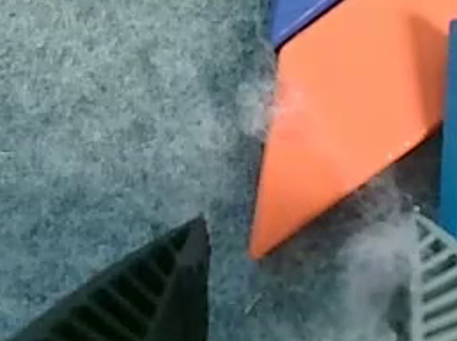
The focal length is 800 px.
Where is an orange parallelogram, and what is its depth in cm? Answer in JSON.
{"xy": [360, 76], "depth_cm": 12.5}
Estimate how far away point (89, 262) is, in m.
0.14
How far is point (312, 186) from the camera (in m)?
0.13
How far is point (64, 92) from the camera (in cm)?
14.4
